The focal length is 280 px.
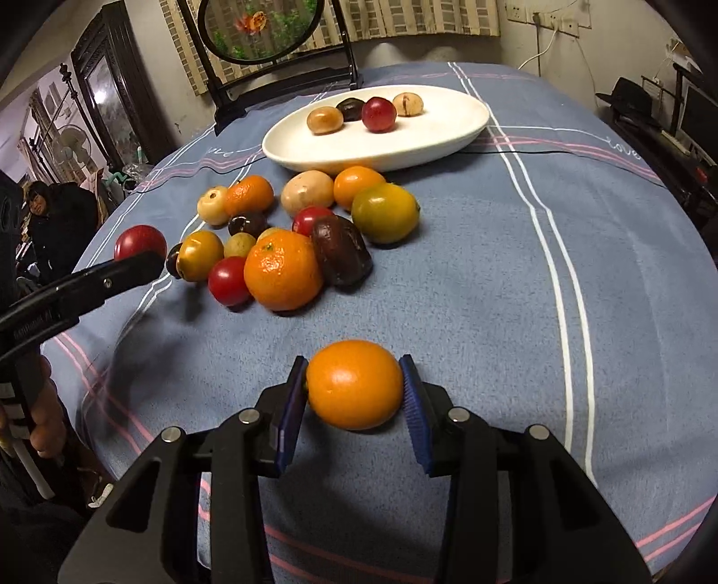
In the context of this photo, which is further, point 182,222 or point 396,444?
point 182,222

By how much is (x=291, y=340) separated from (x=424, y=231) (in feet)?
0.35

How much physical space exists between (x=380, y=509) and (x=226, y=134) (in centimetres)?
62.8

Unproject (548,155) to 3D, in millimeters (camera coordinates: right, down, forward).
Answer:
(187, -134, 195)

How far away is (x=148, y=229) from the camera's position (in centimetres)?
13.4

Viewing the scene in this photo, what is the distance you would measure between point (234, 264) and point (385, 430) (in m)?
0.13

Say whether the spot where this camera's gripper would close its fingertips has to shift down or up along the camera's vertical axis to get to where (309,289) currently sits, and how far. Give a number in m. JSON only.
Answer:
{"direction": "up", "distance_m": 0.039}

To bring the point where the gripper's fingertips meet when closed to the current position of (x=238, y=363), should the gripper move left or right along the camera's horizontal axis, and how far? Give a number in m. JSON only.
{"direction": "left", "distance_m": 0.068}

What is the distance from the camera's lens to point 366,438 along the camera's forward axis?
0.11 meters

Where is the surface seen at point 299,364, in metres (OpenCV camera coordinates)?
(-0.023, 0.029, 0.109)

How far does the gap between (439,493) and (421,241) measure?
0.14m

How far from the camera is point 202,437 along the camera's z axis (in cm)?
6.9

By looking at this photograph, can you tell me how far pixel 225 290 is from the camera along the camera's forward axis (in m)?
0.16

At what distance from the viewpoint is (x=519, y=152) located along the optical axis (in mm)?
209

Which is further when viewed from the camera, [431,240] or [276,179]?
[276,179]

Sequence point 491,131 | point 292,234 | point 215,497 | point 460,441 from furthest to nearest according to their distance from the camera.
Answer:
point 491,131, point 292,234, point 460,441, point 215,497

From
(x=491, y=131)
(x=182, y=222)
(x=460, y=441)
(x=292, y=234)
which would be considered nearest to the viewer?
(x=460, y=441)

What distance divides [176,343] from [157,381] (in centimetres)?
3.1

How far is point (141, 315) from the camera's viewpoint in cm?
18.9

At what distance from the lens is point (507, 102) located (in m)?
0.28

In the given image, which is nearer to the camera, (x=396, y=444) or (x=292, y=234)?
(x=396, y=444)

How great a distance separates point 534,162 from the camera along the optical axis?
0.634ft

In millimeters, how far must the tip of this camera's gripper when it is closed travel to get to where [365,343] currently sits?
29

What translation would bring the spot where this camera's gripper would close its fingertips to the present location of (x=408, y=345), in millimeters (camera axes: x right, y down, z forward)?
(25, -11, 3)

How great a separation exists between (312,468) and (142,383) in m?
0.14

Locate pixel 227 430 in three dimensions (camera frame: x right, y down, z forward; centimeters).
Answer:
(-3.7, 3.9, 6.6)

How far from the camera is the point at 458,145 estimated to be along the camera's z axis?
7.67 inches
